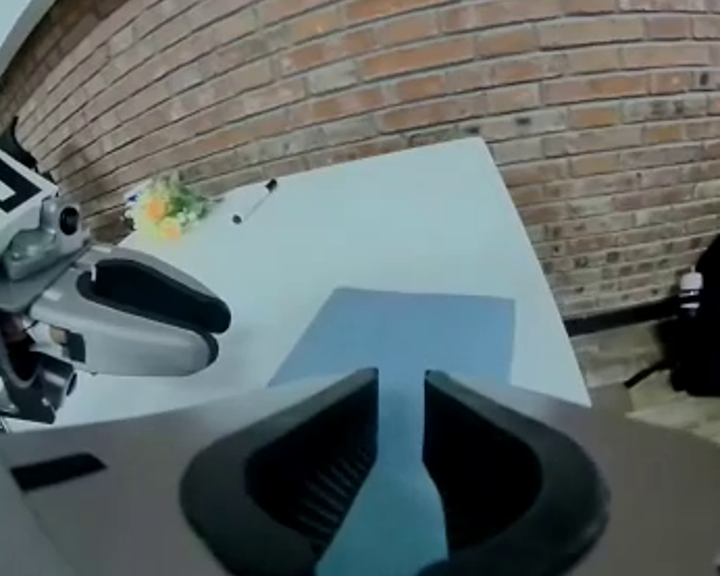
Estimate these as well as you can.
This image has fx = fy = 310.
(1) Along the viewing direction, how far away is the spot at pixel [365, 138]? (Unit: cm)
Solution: 64.8
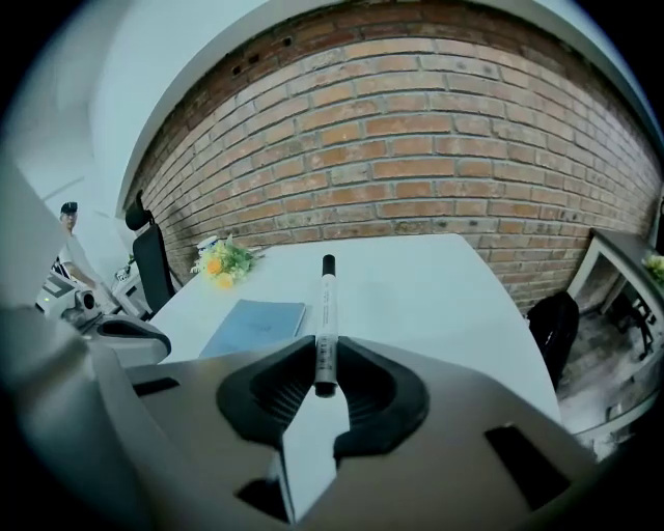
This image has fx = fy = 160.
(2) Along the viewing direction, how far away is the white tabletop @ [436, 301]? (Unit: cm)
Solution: 20.2
